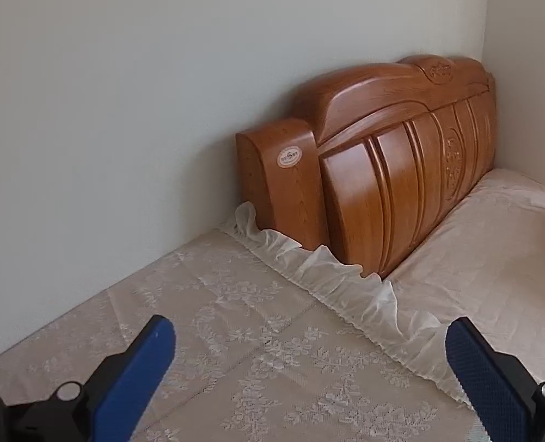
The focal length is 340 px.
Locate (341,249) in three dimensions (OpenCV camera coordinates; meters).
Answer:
(0.154, 0.064, 0.739)

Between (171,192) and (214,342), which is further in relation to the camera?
(171,192)

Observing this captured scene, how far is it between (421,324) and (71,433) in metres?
0.455

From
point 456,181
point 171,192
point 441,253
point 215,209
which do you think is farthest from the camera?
point 456,181

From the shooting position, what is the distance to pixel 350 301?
48.0cm

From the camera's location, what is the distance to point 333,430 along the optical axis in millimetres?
330

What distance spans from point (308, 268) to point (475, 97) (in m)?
1.156

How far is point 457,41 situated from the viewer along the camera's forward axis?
1090 mm

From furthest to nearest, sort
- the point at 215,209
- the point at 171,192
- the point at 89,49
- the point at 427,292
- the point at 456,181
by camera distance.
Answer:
the point at 456,181
the point at 427,292
the point at 215,209
the point at 171,192
the point at 89,49

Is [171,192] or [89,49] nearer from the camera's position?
[89,49]

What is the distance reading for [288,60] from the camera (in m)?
0.648

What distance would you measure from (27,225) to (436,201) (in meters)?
1.100

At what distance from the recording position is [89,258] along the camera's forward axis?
20.87 inches

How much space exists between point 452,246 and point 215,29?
0.971 m

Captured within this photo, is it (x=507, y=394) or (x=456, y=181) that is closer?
(x=507, y=394)

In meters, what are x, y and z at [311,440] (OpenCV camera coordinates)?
(0.038, 0.251, 0.323)

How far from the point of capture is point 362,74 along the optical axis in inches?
28.04

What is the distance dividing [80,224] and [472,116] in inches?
53.15

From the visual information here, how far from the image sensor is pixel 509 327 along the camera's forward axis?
2.392ft

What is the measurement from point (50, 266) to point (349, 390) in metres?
0.507

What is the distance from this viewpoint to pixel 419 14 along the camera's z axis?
871mm

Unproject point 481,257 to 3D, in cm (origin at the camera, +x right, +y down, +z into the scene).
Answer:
(69.6, 11.9, 96.6)

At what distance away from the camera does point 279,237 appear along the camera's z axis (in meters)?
0.624
